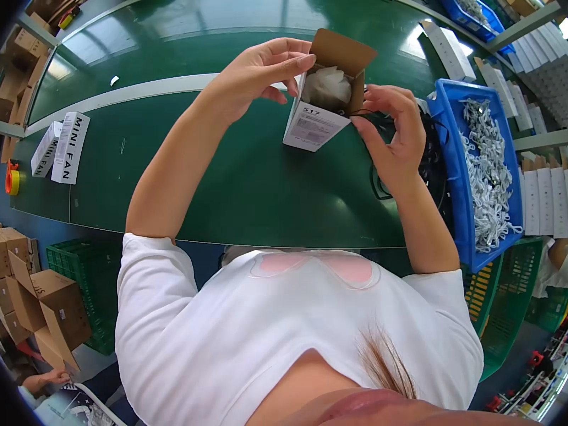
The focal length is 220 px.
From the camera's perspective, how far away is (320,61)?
193 mm

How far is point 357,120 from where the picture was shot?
0.662 feet

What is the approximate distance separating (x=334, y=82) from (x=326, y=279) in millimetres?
217

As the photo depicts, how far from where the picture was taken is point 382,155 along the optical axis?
215mm

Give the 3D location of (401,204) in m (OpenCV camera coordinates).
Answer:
(0.161, -0.011, 0.268)

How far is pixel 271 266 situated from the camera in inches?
10.09

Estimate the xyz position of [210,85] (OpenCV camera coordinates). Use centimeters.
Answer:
(-7.8, -12.9, 18.8)

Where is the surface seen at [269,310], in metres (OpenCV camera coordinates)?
(-0.016, 0.101, 0.210)

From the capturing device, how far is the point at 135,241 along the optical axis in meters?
0.24

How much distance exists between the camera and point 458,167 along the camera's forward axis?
13.23 inches

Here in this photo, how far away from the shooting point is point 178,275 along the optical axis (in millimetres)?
245

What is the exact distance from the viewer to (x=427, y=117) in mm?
383

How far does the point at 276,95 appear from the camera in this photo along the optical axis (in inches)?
9.68
